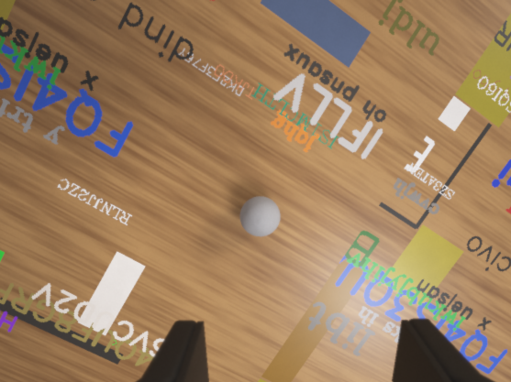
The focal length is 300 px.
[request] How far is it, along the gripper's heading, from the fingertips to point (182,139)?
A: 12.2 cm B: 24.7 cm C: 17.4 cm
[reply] A
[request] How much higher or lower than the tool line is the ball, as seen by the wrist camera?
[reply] up by 1.5 cm
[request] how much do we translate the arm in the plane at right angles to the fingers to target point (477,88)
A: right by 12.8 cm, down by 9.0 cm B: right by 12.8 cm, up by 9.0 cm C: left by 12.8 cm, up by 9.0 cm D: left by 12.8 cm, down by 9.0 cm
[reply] B
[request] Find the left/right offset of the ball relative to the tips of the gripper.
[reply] left by 1.5 cm
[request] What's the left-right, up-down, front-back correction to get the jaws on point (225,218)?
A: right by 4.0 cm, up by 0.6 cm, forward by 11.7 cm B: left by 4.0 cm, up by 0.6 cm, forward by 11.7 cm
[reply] B
